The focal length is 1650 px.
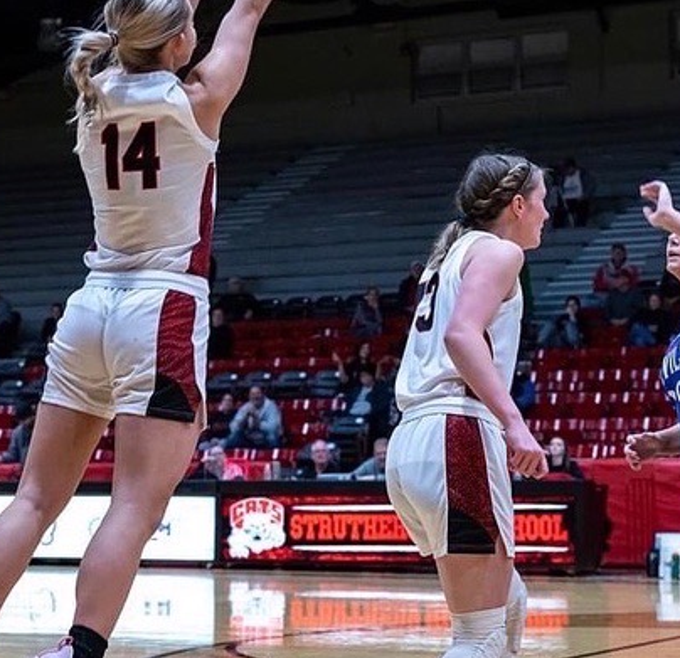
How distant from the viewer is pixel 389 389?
1737 cm

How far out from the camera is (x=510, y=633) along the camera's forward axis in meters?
4.70

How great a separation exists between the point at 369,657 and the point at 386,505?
7230 mm

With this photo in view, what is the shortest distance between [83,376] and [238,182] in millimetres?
24600

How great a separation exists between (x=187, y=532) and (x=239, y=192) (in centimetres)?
1275

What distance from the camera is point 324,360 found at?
2036cm

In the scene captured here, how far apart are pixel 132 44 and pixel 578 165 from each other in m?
20.9

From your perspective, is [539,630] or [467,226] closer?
[467,226]

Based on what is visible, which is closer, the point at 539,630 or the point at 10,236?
the point at 539,630

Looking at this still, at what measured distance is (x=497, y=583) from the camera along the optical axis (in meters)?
4.36

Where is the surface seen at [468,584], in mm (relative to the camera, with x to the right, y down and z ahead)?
(338, 672, 4344)

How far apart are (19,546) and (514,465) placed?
125 centimetres

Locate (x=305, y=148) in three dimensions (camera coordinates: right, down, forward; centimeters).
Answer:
(-61, -321, 2925)

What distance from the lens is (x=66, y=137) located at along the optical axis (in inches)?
1233

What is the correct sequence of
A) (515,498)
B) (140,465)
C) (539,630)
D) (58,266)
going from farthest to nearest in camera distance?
1. (58,266)
2. (515,498)
3. (539,630)
4. (140,465)

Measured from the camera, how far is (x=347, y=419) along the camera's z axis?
17855 mm

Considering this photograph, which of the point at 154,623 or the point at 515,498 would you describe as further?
the point at 515,498

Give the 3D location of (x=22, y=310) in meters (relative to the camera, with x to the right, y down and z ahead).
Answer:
(-5.01, -0.29, 25.94)

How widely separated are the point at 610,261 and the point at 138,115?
57.7 feet

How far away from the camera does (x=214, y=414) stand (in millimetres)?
19026

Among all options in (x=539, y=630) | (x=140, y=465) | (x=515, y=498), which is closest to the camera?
(x=140, y=465)

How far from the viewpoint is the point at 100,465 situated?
1707cm

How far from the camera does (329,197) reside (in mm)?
27038
